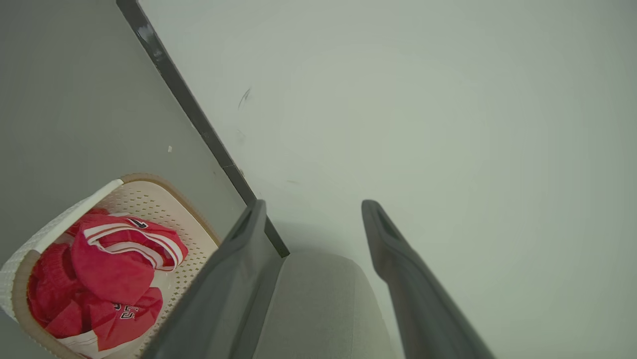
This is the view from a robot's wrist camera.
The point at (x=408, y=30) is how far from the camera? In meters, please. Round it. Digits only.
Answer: 0.43
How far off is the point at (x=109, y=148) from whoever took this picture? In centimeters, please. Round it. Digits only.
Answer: 43
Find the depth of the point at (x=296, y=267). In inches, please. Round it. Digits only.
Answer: 27
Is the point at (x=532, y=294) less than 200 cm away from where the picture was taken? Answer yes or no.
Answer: yes
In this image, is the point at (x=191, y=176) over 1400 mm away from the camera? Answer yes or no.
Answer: no
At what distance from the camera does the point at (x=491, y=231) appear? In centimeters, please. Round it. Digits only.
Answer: 67
